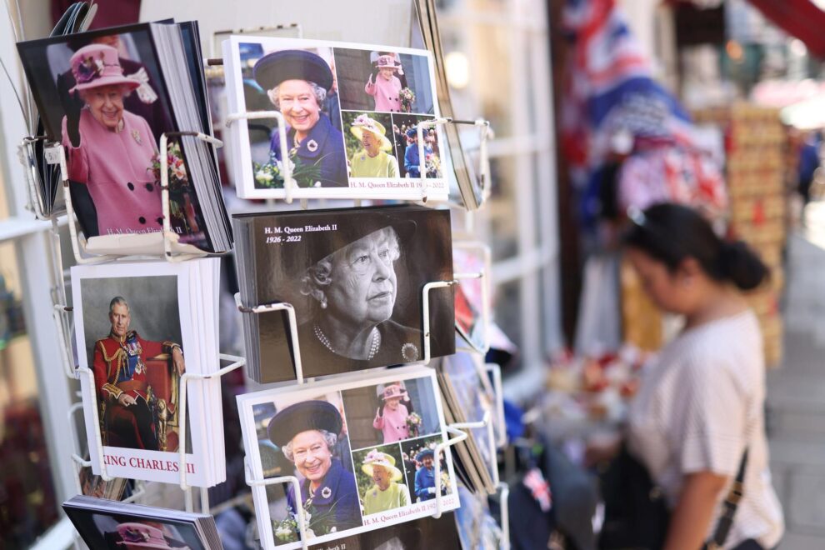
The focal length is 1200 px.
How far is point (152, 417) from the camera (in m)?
0.80
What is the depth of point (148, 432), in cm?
80.5
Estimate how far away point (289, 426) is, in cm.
80.8
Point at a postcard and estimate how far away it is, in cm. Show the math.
Position in the image: (335, 120)
Edges: (228, 95), (447, 147)
Size in pixels = sqrt((447 - 228)**2 + (147 - 95)**2) = 225 px
Real size ~ 15.0 cm
Depth = focal length * real size / size in pixels = 1200 * 15.0 / 225 = 80.0 cm
